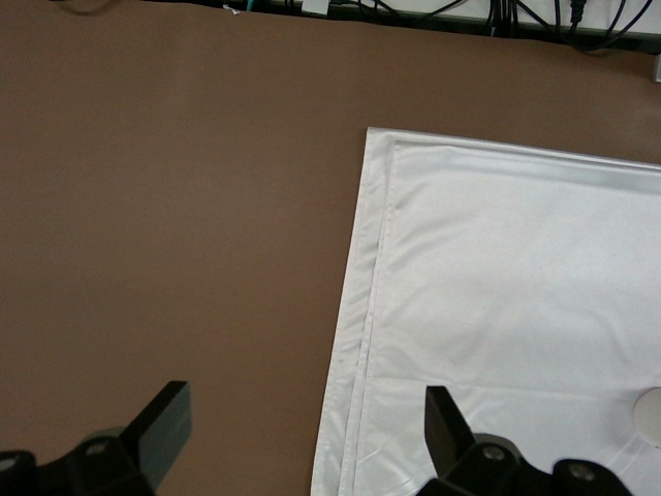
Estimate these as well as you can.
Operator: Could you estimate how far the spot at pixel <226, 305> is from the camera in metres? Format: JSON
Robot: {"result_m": 0.614}
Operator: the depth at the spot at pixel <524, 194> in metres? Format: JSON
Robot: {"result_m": 0.585}
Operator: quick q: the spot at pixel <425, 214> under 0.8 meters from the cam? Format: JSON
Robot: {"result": true}
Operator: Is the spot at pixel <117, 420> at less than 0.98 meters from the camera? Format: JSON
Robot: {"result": true}
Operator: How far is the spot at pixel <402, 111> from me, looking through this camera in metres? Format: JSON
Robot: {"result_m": 0.592}
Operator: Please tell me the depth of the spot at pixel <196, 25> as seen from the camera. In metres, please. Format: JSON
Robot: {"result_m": 0.600}
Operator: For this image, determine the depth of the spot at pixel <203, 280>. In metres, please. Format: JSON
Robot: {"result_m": 0.614}
